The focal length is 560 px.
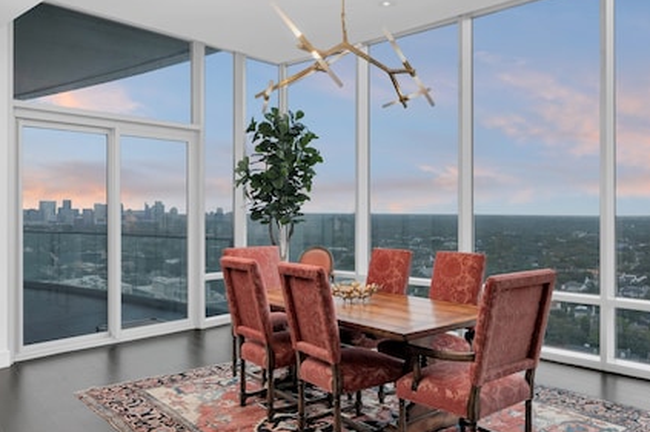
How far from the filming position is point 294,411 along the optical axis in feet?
12.9

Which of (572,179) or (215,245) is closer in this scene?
(572,179)

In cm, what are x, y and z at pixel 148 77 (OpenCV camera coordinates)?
(-194, -154, 645)

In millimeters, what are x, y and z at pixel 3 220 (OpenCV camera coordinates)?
(-2855, 40, 5344)

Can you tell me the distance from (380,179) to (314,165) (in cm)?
80

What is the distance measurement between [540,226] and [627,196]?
0.86 m

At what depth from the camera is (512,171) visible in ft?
17.6

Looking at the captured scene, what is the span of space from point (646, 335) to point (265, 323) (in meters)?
3.11

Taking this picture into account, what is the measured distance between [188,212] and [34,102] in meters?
1.98

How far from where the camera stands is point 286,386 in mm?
4448

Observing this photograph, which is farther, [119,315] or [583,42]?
[119,315]

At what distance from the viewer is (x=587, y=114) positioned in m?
4.83

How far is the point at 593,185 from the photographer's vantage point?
4762 millimetres

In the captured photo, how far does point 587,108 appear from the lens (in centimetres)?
483

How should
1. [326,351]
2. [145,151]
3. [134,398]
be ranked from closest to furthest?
1. [326,351]
2. [134,398]
3. [145,151]

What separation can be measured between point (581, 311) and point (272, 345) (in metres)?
2.81

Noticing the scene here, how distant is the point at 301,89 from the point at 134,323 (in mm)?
3549

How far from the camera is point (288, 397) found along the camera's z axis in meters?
3.87

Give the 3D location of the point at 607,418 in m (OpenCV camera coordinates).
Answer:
(1.85, 1.33, 3.54)

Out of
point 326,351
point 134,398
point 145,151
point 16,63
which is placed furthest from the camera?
point 145,151

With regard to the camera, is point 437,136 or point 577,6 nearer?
point 577,6

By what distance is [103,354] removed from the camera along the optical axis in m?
5.66

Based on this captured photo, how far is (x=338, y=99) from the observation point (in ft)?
23.5
